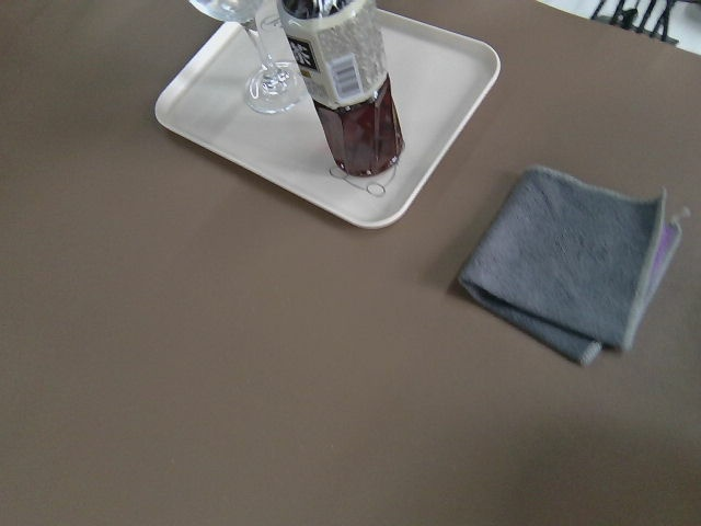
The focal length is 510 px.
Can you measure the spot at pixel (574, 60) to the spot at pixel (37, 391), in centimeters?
58.4 centimeters
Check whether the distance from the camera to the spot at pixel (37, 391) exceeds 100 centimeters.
No
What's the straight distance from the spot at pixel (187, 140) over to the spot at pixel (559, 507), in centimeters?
47.8 centimeters
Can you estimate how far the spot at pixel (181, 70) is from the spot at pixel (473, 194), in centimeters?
38.5 centimeters
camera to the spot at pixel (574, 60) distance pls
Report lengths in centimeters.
49.4 centimeters
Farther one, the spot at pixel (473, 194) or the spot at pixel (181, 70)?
The spot at pixel (181, 70)
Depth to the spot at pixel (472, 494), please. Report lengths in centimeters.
34.2 centimeters
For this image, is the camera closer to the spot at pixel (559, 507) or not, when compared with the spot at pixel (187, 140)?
Yes
